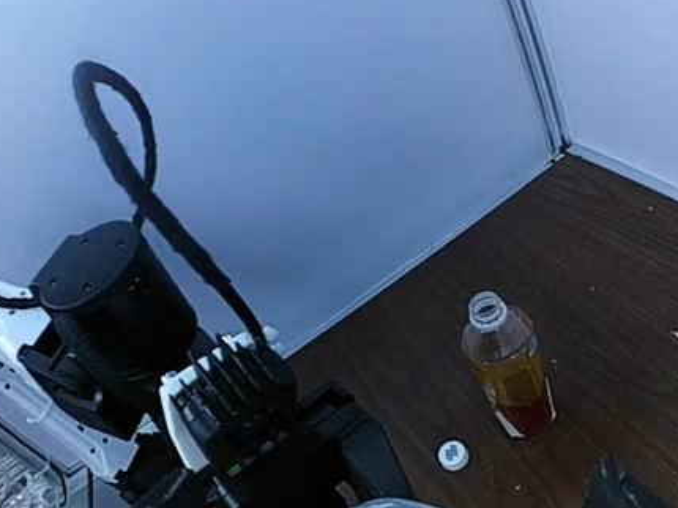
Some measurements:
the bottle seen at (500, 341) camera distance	430 mm
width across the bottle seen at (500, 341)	57 mm
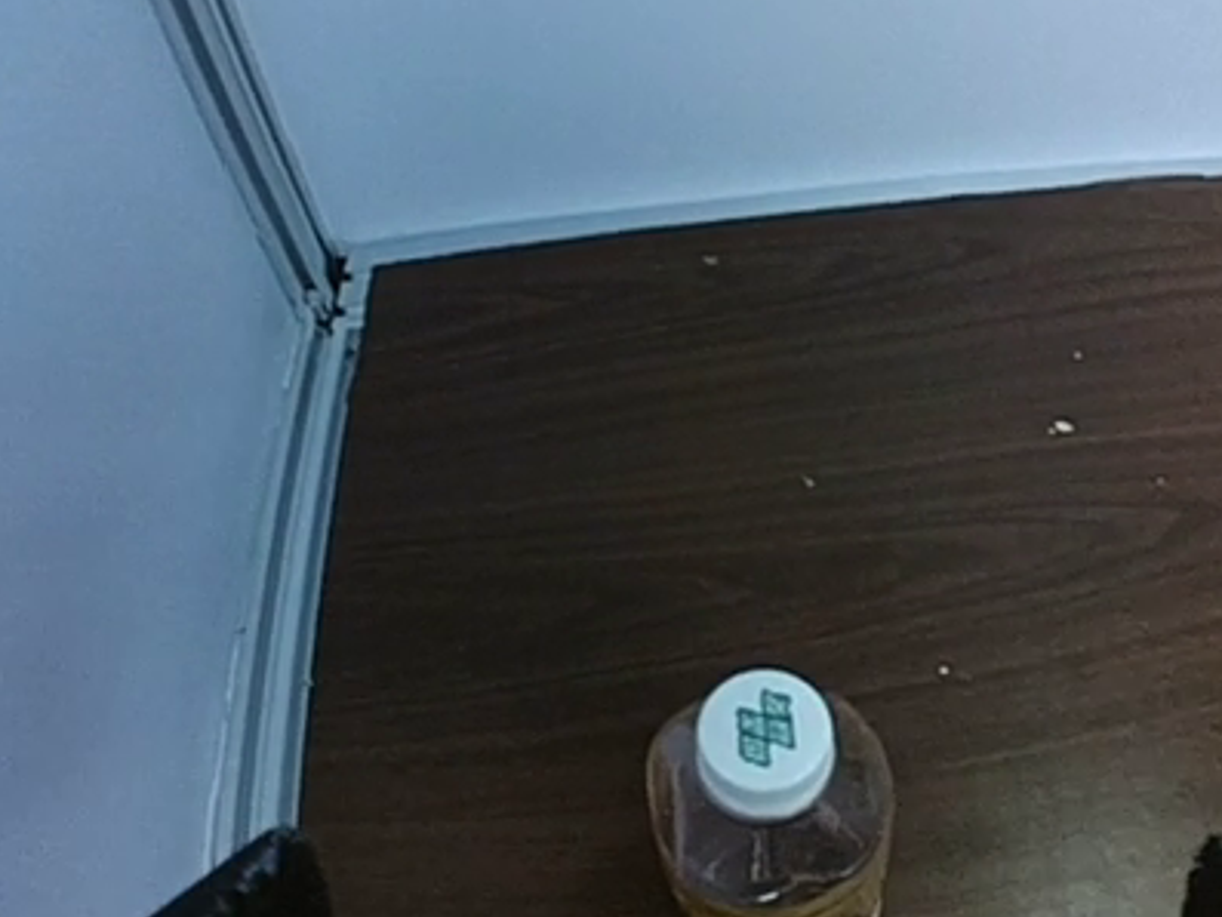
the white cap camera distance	216 mm
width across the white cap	30 mm
